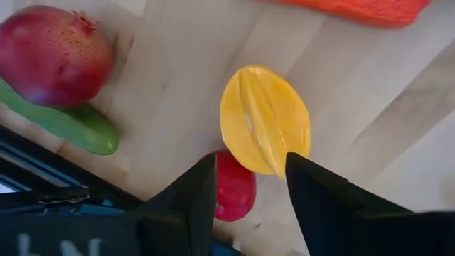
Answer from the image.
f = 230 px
sideways alignment to the carrot - 98 mm to the right
tool-frame up/down offset to the carrot - 75 mm up
fingertips to the carrot along approach axis - 81 mm
